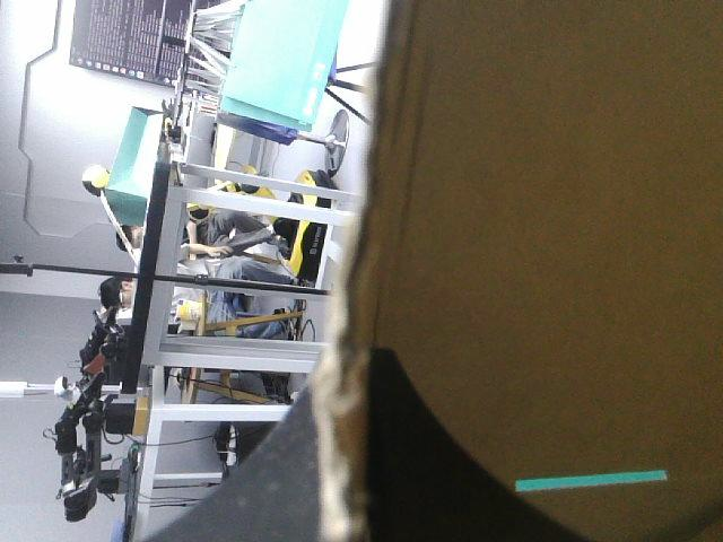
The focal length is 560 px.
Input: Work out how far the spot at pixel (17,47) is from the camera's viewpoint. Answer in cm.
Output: 365.0 centimeters
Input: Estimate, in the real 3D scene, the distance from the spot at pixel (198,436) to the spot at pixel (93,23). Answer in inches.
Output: 115.0 inches
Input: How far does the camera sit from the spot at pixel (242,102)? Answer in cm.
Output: 167.2 centimeters
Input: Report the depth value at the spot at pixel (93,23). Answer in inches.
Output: 147.3 inches
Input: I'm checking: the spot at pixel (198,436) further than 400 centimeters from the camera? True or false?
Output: false
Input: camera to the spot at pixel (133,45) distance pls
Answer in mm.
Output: 3822 millimeters
